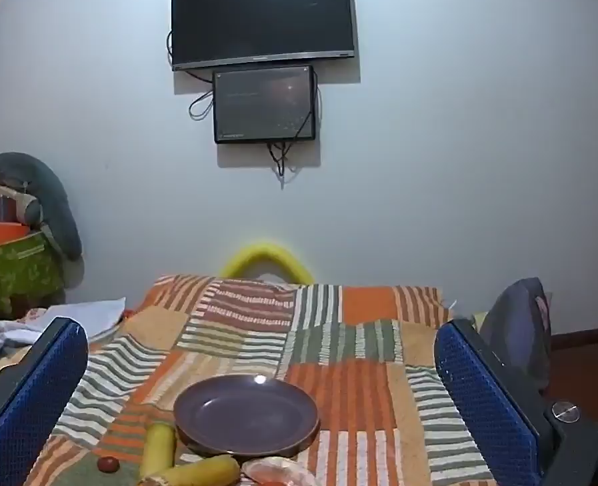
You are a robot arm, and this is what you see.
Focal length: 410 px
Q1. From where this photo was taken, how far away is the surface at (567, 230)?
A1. It's about 1540 millimetres away.

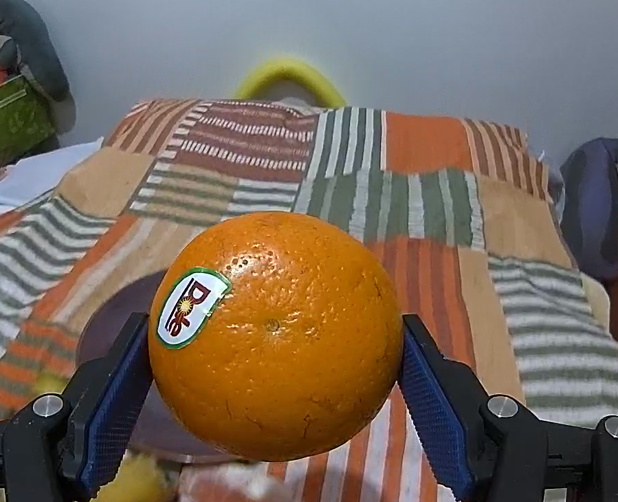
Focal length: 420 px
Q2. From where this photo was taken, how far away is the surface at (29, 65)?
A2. It's about 1230 millimetres away.

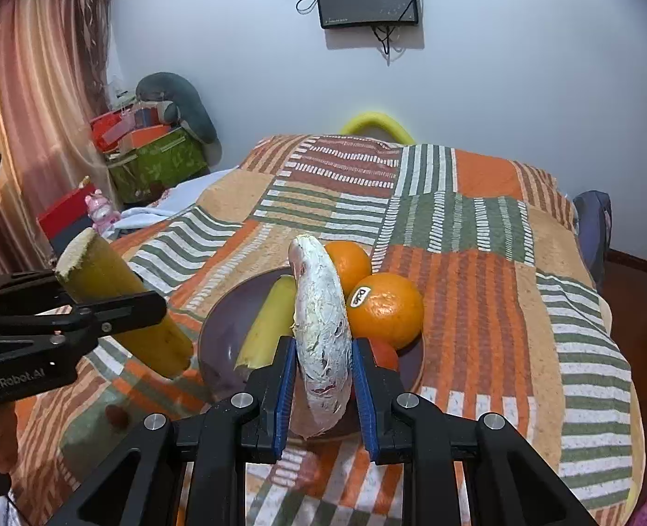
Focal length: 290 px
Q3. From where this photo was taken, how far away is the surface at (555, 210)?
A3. It's about 349 millimetres away.

